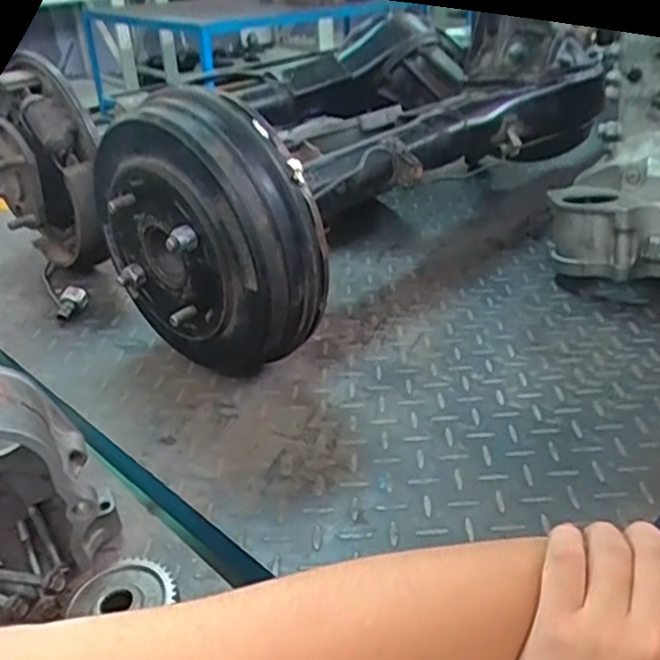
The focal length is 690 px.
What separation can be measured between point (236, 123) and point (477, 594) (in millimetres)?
430

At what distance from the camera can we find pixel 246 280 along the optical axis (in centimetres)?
57.8

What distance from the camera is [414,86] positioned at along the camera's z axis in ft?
4.317

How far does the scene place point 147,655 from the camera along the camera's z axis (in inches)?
9.87

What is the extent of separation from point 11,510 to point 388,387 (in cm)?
34.0

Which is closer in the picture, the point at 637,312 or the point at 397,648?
the point at 397,648

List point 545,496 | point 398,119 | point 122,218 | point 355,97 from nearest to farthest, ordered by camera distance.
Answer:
point 545,496
point 122,218
point 398,119
point 355,97

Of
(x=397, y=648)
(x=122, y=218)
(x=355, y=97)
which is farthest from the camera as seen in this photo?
(x=355, y=97)

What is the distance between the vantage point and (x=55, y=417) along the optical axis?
19.85 inches

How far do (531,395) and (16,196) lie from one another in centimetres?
68.0

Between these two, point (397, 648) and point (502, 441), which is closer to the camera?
point (397, 648)

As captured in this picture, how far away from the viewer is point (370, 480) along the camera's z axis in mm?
546

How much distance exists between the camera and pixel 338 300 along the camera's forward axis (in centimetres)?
84.1

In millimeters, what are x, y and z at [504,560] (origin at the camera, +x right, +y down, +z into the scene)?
(80, 106, 316)

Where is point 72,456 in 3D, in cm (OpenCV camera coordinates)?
(-18.9, 9.2, 50.3)

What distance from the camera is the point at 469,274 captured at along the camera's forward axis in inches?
35.14

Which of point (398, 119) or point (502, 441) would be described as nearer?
point (502, 441)

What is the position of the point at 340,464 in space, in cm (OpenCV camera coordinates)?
(0.8, 11.1, 56.7)

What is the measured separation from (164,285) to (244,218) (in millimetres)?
147

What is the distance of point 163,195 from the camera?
595mm

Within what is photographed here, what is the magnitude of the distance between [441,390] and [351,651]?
1.311ft

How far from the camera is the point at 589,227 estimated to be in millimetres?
792

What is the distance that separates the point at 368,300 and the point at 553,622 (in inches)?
22.62
